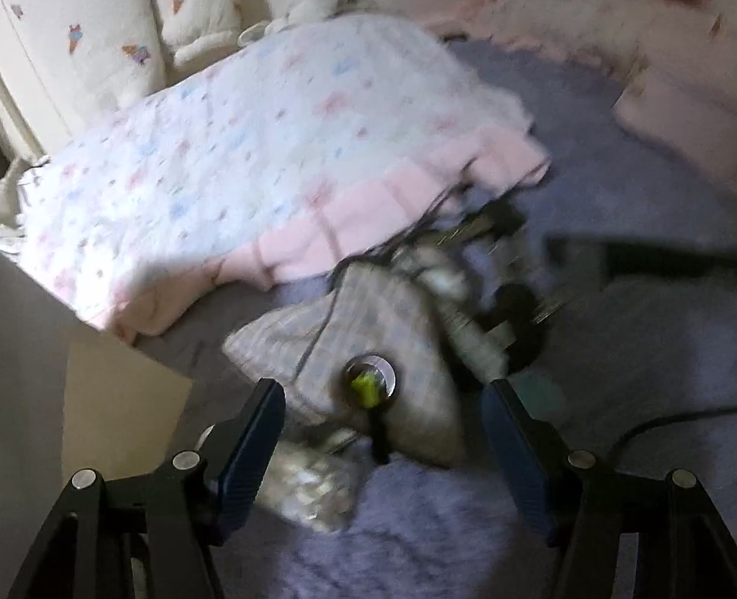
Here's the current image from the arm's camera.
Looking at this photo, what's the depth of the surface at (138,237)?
Around 289mm.
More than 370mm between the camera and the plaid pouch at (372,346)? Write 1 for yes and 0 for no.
0
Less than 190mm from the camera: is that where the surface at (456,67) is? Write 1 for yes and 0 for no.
0
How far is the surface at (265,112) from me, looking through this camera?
Around 296mm.
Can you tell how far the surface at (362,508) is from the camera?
Around 158mm.
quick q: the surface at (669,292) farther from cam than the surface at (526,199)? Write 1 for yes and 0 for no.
0
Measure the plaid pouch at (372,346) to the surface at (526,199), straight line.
Around 169mm.
